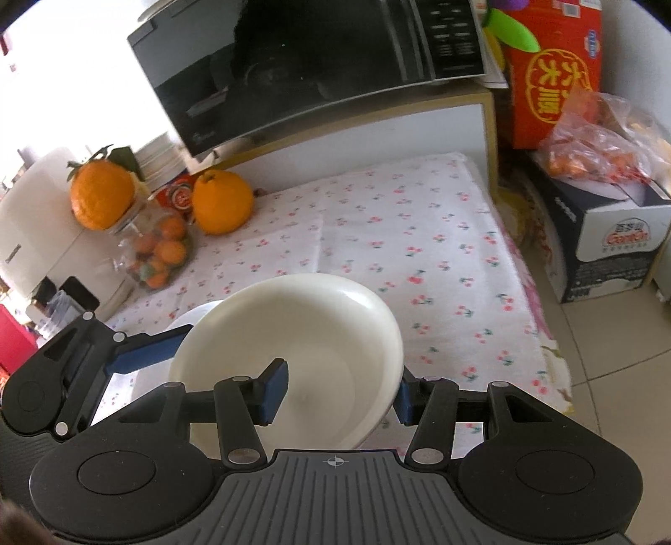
The 3D distance between the spot at 338,326 and the spot at 381,369 comes to 4 cm.
The 3D distance between the spot at 498,131 and the spot at 439,373 comes to 57 cm.
The distance between the camera and the spot at 544,118 comes out to 45 cm.
The distance between the lens and the spot at 439,373 is 22 cm.
The camera is separated from the spot at 498,131 by 54 cm.
Seen from the camera, the spot at 230,426 lies at a depth of 7 cm.
Relative to the camera, the spot at 338,326 sits at a depth of 15 cm.
